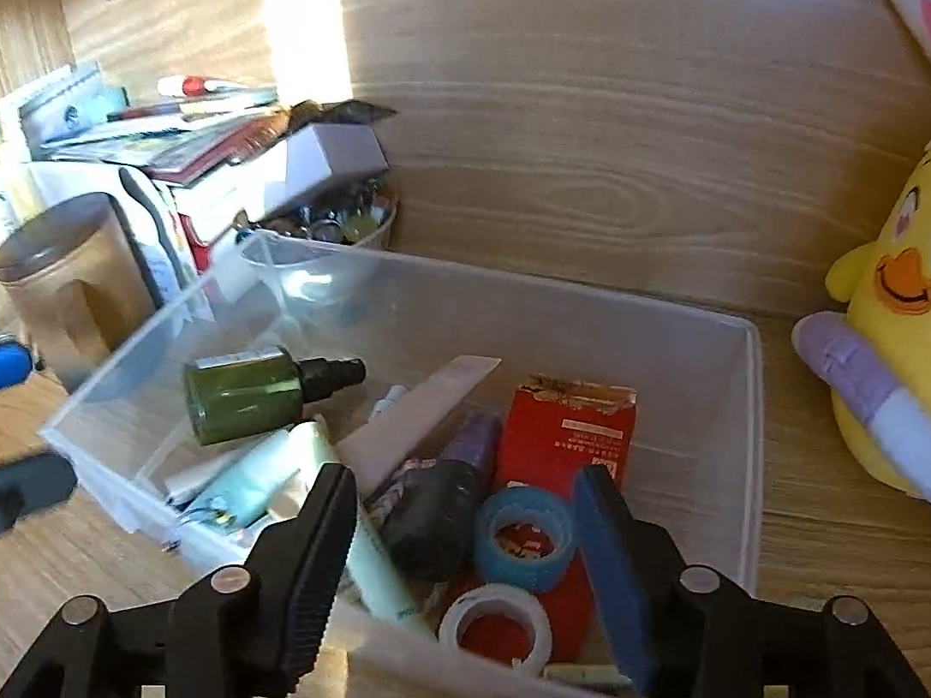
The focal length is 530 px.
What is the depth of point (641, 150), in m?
0.283
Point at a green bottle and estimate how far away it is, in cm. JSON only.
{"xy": [253, 392], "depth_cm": 23.0}
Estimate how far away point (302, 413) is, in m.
0.269
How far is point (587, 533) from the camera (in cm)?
10.2
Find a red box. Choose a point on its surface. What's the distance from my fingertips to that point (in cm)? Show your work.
Where the fingertips would meet: at (464, 492), depth: about 12.9 cm
Red box: at (563, 427), depth: about 22.1 cm
Ahead = object depth - fingertip depth = 22.1 - 12.9 = 9.2 cm
Right of the fingertips: about 4.3 cm
Down from the fingertips: about -0.2 cm
Distance = sqrt(ahead^2 + right^2 + down^2) = sqrt(9.2^2 + 4.3^2 + (-0.2)^2) = 10.2 cm
